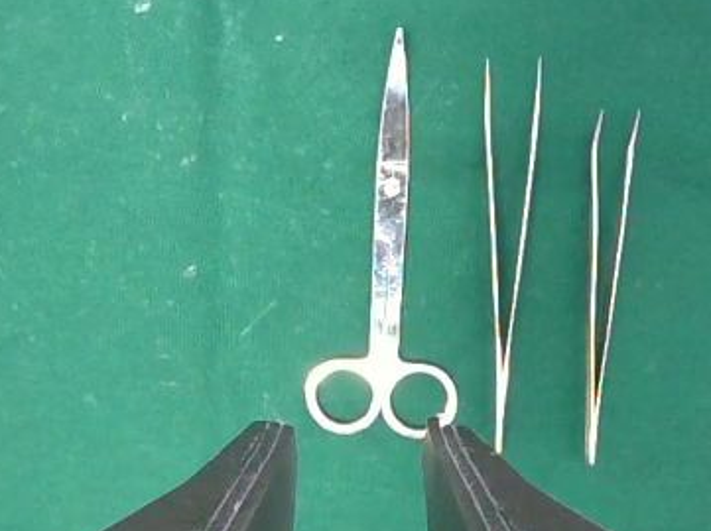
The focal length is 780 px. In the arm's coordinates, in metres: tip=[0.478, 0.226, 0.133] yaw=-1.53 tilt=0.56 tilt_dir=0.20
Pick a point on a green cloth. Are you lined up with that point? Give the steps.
Green cloth: pixel (56, 126)
Going straight down, the gripper lands at: (387, 279)
Offset right in the image ≈ -0.111 m
Offset up in the image ≈ 0.050 m
Image right, in the arm's axes = (cos(yaw), sin(yaw)) = (cos(-1.53), sin(-1.53)) = (0.041, -0.999)
Image up, in the arm's axes = (-sin(yaw), cos(yaw)) = (0.999, 0.041)
Move = offset right × image right + offset up × image up = -0.111 × (0.041, -0.999) + 0.050 × (0.999, 0.041) = (0.045, 0.113) m
Target = tip + move = (0.478, 0.226) + (0.045, 0.113) = (0.523, 0.339) m
Distance to move = √(0.045² + 0.113²) = 0.122 m
Lined up (within 0.02 m)? 0.122 ≥ 0.02, so no
